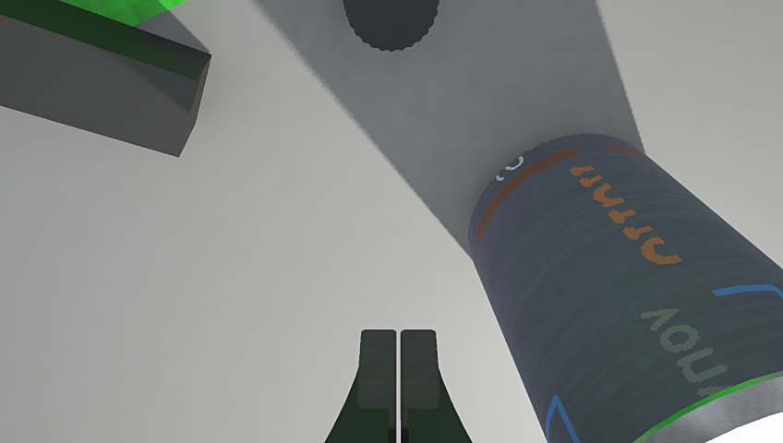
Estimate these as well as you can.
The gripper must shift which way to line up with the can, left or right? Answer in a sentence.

From the hand's current position, the can is to the right.

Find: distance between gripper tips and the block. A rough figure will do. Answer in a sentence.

The distance separating the block from the fingertips is 10 cm.

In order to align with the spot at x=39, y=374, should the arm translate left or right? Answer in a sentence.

Compared with the jaws, the spot at x=39, y=374 is off to the left.

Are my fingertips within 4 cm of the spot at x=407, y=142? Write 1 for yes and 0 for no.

0

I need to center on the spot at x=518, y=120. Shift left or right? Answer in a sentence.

Relative to my fingers, the spot at x=518, y=120 is on my right.

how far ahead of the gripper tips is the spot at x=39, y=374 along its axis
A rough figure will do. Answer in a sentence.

To be level with the spot at x=39, y=374, the gripper must still advance 4 cm.

